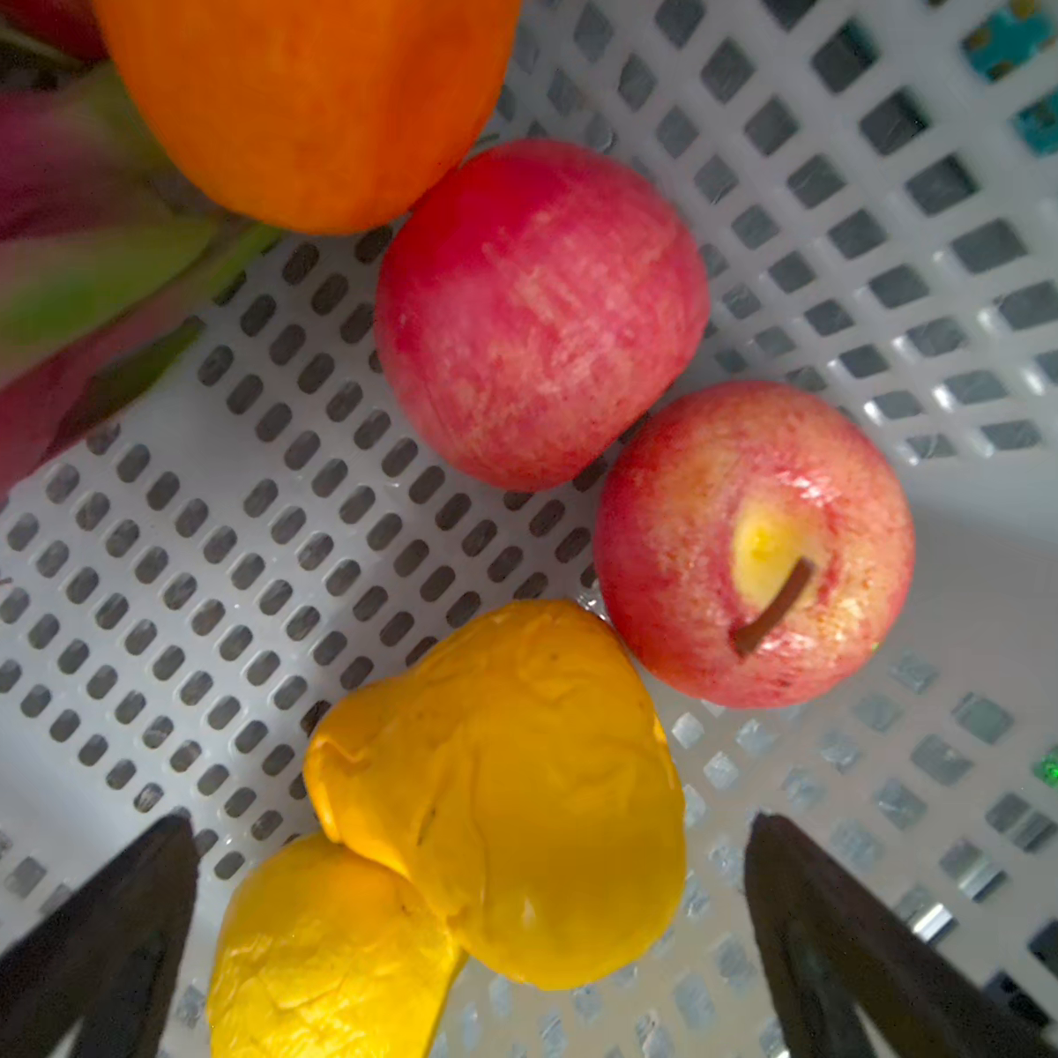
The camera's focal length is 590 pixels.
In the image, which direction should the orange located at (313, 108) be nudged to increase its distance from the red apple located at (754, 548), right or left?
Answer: left
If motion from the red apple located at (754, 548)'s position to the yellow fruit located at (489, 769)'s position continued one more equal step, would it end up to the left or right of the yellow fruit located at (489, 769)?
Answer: left
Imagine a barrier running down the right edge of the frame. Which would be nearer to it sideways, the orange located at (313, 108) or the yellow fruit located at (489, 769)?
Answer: the yellow fruit
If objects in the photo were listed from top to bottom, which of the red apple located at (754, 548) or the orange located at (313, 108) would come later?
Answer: the red apple
